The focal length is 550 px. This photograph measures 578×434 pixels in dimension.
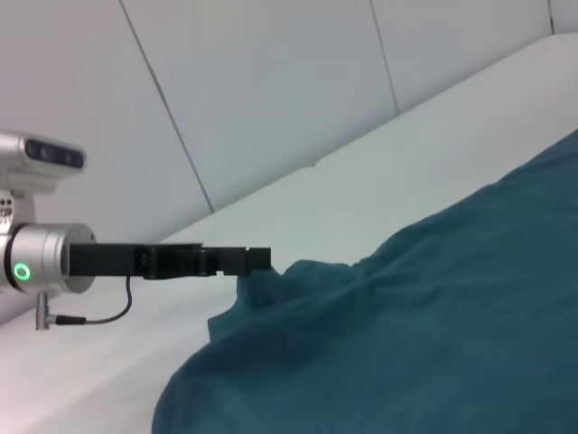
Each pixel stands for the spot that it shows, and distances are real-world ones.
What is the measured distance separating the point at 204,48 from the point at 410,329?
566mm

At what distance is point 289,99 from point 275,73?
46 mm

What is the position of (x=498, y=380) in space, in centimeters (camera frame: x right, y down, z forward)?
(13.2, 10.4, 35.8)

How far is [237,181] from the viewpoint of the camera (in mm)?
892

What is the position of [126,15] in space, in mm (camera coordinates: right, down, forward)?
(-230, -280, 759)

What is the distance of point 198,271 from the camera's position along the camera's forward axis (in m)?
0.434

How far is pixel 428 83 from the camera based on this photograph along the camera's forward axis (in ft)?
3.316

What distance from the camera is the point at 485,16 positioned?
1.025m

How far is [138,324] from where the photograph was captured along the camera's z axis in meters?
0.616

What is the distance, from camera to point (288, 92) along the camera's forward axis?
894 mm

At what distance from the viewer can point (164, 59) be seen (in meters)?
0.798

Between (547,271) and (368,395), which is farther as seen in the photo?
(547,271)

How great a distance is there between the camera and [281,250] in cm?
65.5

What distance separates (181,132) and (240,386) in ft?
1.637

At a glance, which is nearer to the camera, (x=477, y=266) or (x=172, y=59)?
(x=477, y=266)

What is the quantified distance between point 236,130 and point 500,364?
0.602m

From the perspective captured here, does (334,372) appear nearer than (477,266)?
Yes

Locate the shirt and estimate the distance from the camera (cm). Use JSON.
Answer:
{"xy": [433, 335], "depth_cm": 41.5}
